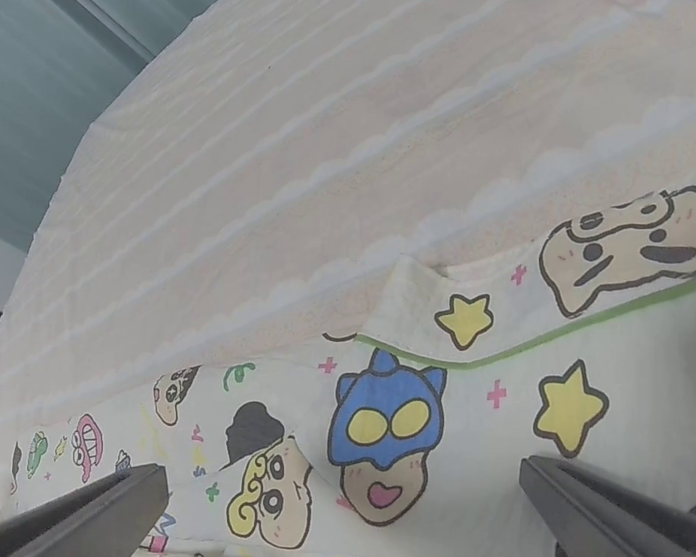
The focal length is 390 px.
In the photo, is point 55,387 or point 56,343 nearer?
point 55,387

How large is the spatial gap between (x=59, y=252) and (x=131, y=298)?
16.90 inches

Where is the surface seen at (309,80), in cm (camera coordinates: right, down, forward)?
(-3.3, -17.3, 31.8)

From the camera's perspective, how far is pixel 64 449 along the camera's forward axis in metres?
0.27

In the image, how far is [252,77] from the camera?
0.41 metres

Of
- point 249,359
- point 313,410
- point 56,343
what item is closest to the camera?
point 313,410

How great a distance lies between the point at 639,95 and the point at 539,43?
7.3cm

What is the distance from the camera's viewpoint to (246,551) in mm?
139

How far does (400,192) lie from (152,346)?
207 mm

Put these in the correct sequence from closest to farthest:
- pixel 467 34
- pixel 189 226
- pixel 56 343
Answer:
pixel 467 34, pixel 189 226, pixel 56 343

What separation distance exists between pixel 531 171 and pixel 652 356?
101 millimetres

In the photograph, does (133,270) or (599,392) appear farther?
(133,270)

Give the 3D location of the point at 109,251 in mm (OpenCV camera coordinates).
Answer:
(-285, -32, 418)

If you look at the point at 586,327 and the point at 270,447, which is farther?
the point at 270,447

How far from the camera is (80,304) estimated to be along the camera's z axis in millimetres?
403

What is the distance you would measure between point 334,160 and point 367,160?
0.03 meters

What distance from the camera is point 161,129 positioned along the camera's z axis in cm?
53.3

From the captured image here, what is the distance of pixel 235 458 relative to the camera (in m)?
0.17

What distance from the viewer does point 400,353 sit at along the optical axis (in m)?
0.14

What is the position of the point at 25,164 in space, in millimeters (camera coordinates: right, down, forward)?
(-1542, -545, 1481)

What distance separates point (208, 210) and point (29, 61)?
1.61 metres

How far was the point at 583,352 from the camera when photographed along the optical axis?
9.6 cm

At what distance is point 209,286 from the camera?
0.26 meters
